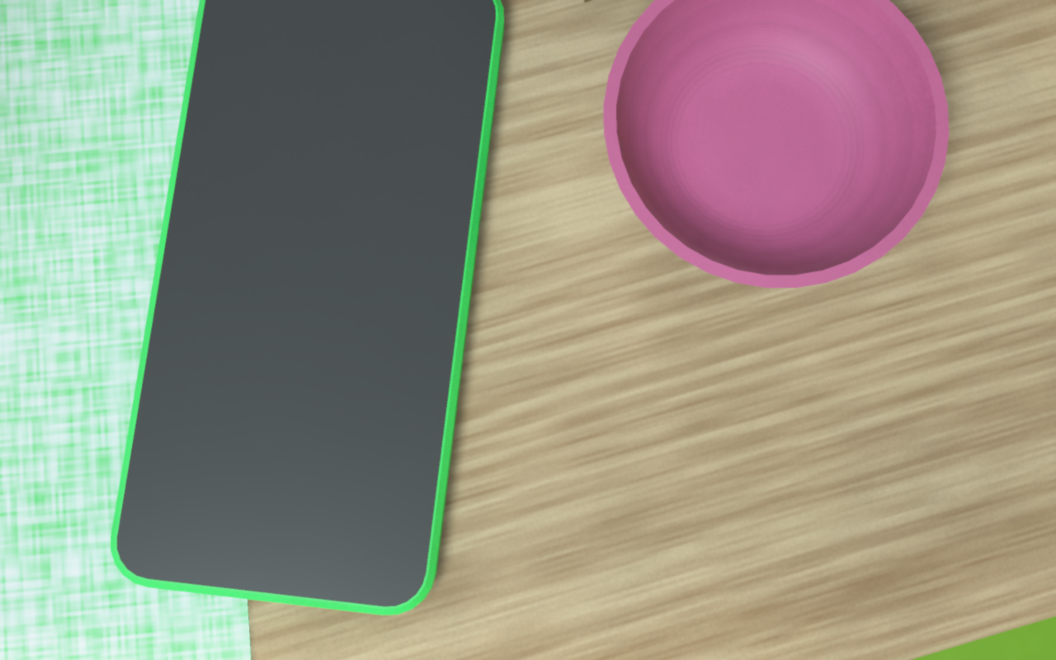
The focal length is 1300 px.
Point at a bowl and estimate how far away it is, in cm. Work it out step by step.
Location: (776, 134)
Edges: (605, 143), (947, 143)
Span in pixels = 947 - 605 = 342 px
Actual span ≈ 7.9 cm
Distance = focal length × actual span / span in pixels = 1300 × 7.9 / 342 = 30.0 cm
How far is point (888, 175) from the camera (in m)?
0.313
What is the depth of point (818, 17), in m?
0.318
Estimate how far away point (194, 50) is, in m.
0.322
